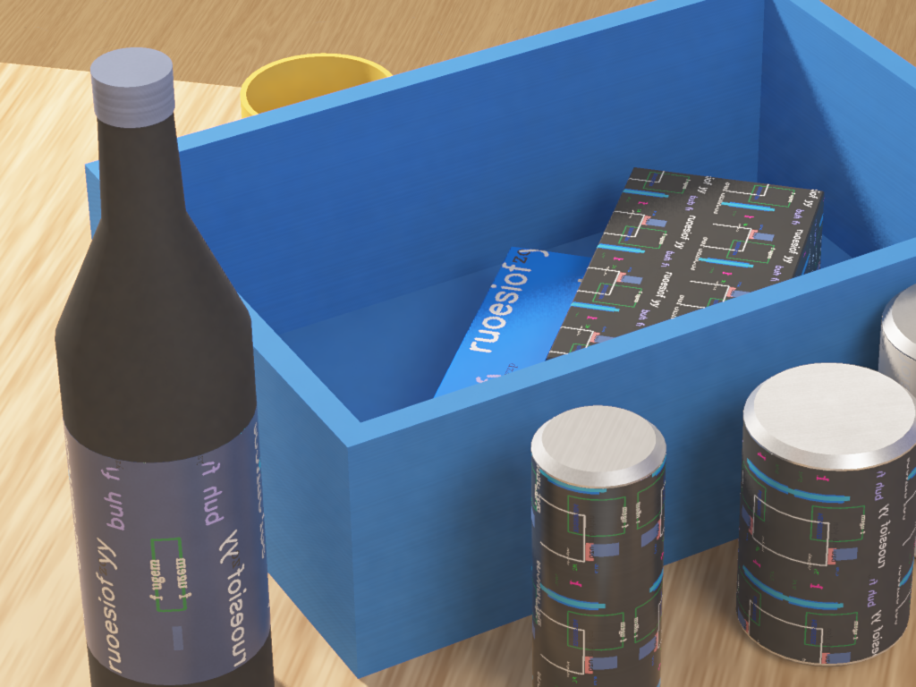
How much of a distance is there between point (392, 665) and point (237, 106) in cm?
49.2

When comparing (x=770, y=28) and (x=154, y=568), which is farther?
(x=770, y=28)

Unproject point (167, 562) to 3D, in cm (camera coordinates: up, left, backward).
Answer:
(-8.5, 11.3, -124.2)

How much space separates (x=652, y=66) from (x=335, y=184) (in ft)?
0.591

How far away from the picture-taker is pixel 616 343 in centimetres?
133.2

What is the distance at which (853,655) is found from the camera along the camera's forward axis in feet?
4.377

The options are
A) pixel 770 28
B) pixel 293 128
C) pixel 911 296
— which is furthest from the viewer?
pixel 770 28

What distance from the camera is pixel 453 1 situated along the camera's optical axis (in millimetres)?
3575

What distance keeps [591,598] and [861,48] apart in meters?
0.397

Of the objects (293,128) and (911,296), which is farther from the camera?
(293,128)

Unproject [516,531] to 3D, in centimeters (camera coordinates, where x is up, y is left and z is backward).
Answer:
(-8.0, -2.5, -134.4)

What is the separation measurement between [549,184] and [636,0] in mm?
2005

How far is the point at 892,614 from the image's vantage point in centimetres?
133.4

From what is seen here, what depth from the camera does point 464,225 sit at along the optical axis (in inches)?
62.17

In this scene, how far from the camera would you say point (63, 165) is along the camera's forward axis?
5.573 ft

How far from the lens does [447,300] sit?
157.7 centimetres

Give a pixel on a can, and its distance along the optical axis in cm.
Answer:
[826, 514], 129.2 cm

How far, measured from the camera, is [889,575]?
1.319 metres
